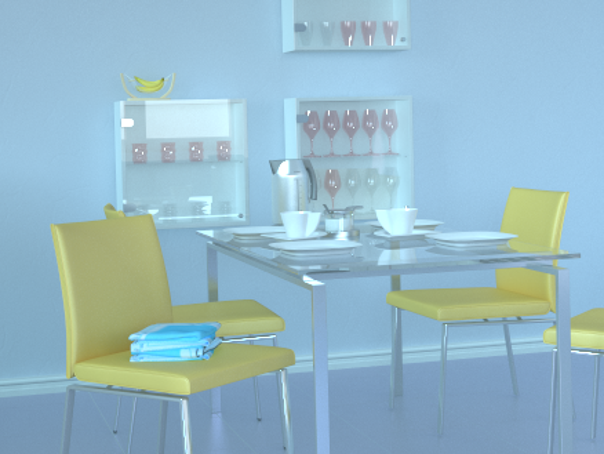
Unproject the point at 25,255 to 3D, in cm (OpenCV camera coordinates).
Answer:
(-97, 10, 430)

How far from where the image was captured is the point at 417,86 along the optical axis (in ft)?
15.3

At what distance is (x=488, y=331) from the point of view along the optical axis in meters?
4.83

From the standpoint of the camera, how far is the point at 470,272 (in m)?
4.80

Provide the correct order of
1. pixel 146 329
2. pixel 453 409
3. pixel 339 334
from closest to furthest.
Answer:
1. pixel 146 329
2. pixel 453 409
3. pixel 339 334

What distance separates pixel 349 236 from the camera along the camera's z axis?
361cm

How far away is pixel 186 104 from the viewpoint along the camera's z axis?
14.0 ft

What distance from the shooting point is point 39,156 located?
429cm

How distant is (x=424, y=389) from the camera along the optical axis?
4267mm

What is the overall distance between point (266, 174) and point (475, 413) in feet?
3.94

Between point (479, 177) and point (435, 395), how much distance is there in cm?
100

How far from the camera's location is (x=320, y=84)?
4.56 metres

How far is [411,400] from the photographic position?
410 centimetres

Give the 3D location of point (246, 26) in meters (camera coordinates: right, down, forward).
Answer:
(-0.21, -0.74, 4.46)

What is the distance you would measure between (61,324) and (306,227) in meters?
1.28

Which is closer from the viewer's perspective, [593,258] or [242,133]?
[242,133]

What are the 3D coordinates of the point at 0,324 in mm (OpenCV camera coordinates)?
(-1053, 340, 4294)

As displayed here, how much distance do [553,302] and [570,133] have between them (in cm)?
131

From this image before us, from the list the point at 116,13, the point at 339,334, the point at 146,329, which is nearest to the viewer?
the point at 146,329

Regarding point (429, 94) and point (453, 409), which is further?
point (429, 94)

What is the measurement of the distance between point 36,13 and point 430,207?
5.42 ft

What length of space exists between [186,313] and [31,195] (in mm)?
965
